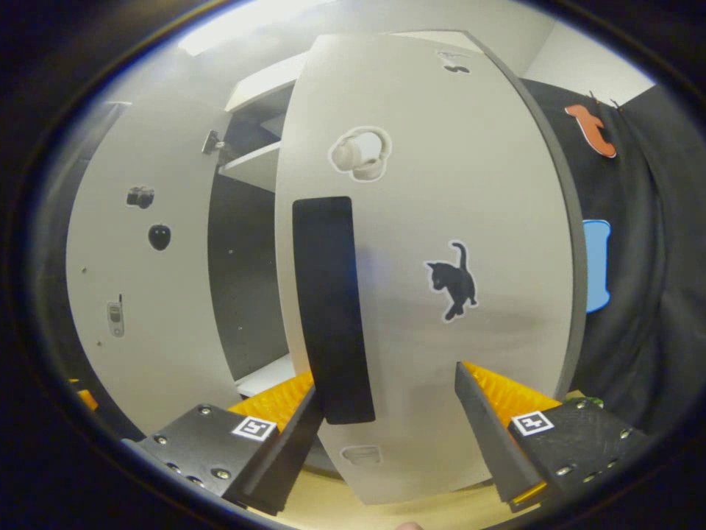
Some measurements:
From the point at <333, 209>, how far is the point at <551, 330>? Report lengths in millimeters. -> Around 188 millimeters
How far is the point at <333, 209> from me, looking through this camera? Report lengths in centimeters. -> Around 11.8 centimeters
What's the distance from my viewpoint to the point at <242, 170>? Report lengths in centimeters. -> Around 40.4 centimeters
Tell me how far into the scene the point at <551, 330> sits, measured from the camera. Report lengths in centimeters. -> Around 12.8 centimeters
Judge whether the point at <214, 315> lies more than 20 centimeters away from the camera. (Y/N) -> Y
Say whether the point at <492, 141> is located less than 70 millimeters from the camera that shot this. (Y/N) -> N
